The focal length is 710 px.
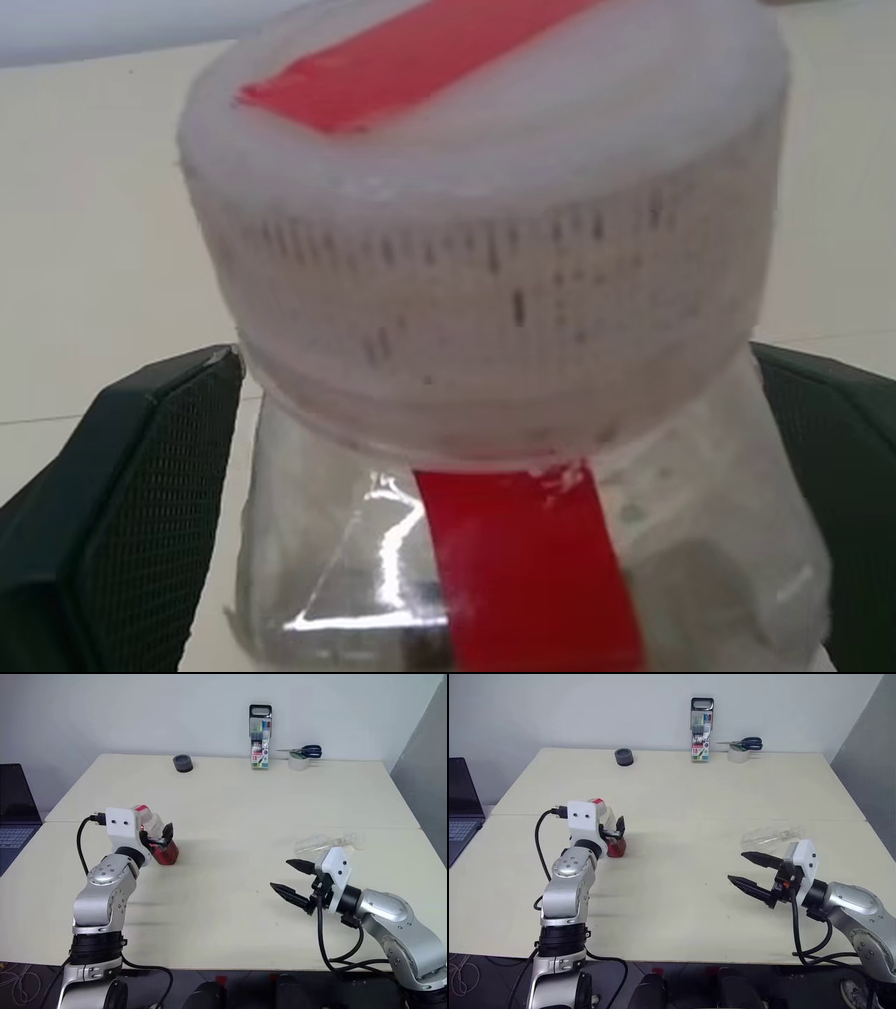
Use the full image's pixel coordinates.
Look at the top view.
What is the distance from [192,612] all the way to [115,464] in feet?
0.074

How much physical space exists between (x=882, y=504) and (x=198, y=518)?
7.2 centimetres

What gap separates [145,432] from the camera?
7.0 cm

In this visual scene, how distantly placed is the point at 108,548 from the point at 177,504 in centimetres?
1.4

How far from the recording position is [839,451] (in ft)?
0.250

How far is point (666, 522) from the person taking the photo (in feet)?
0.282

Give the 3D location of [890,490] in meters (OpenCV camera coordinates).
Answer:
(0.042, 0.015, 0.068)

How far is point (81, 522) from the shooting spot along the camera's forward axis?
0.195 feet

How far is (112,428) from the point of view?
0.070 metres

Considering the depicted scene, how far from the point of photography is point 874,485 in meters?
0.071

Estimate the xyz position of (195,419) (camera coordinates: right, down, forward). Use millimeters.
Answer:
(-29, 10, 82)

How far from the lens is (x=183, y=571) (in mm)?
76

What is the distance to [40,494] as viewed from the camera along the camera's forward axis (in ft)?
0.204

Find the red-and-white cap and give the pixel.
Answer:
[484, 211]
